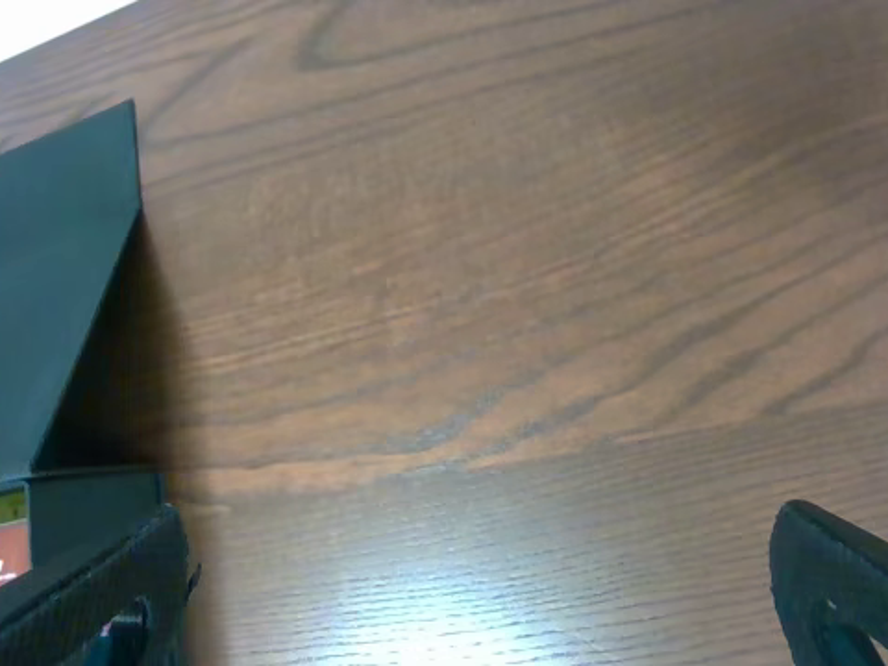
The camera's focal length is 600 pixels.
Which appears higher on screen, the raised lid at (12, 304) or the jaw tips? the raised lid at (12, 304)
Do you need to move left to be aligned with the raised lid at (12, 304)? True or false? true
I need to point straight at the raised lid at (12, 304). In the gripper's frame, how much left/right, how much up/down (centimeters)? 28.8 left, then 6.8 down
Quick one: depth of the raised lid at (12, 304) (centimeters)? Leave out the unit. 37.1
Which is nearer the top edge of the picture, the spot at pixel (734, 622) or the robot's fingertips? the robot's fingertips
